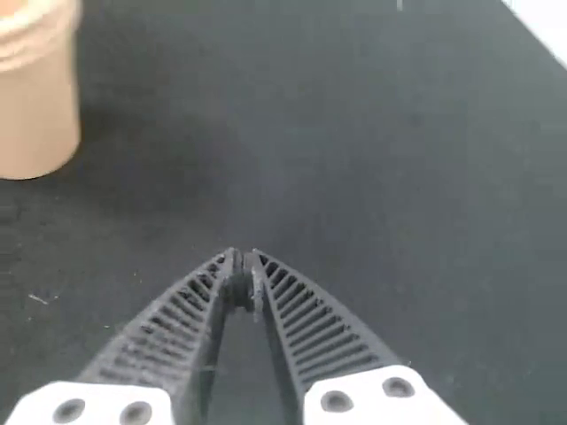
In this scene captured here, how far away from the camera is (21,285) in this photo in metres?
0.186

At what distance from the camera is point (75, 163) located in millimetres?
218

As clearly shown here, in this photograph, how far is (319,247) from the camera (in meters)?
0.232

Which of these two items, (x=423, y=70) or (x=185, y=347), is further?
(x=423, y=70)

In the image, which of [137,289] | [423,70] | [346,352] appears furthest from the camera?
[423,70]

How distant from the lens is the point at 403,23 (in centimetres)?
34.3

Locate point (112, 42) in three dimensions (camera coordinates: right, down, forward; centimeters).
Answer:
(-10.7, -10.7, 25.9)

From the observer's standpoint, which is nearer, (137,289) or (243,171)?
(137,289)

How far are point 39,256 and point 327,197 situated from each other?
0.157 m

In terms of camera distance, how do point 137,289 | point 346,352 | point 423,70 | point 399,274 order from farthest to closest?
point 423,70, point 399,274, point 137,289, point 346,352

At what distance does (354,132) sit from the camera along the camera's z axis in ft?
0.909

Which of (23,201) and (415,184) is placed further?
(415,184)

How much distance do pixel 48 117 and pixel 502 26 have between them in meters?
0.392

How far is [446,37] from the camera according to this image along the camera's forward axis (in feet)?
1.147

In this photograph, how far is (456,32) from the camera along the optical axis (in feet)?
1.168

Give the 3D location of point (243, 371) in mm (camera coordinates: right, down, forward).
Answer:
(-17, 78, 193)

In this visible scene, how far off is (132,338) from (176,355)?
0.036 ft

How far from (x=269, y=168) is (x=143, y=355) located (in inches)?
6.75

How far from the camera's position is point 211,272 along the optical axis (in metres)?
0.122

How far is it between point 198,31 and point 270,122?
0.285 feet

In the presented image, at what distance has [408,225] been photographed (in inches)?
10.01

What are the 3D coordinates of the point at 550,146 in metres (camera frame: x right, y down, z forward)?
(0.215, -0.049, 0.319)

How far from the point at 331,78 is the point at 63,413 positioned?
0.269 m
